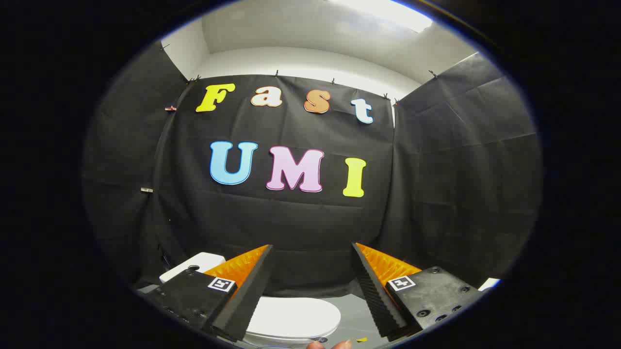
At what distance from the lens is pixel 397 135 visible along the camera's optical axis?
3.982ft

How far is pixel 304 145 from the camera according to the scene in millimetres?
1043

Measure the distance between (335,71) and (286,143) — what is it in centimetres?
107.7

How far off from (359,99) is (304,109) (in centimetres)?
54.9

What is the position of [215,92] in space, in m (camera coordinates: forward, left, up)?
(0.913, 0.822, 0.834)

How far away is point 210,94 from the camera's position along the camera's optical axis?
90.2 cm

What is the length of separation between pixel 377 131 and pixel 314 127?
1.803 feet

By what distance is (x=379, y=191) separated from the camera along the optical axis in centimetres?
112.9

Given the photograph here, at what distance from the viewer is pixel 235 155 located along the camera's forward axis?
0.921m

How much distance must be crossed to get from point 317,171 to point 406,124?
0.898 metres

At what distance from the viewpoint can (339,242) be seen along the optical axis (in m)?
1.012

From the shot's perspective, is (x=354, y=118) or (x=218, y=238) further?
(x=354, y=118)

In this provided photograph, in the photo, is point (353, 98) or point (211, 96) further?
point (353, 98)

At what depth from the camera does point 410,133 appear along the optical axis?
1.052 meters

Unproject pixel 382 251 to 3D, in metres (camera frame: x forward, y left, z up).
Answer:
(1.038, -0.518, -0.623)

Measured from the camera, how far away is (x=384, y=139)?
1215 mm

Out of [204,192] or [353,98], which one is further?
[353,98]
